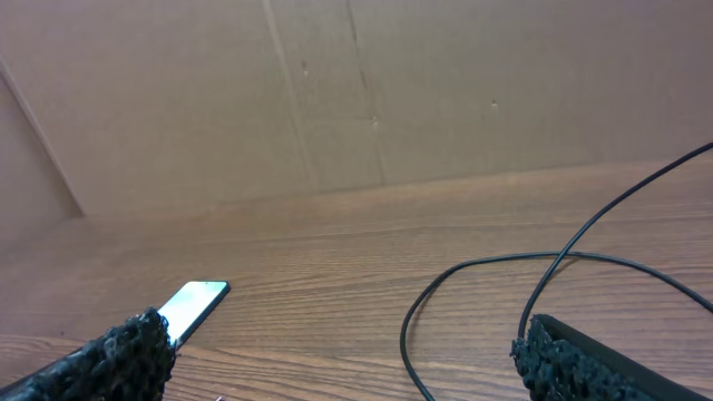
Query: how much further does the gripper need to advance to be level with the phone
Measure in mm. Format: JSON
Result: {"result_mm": 278}
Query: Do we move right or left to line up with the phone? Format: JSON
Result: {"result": "left"}
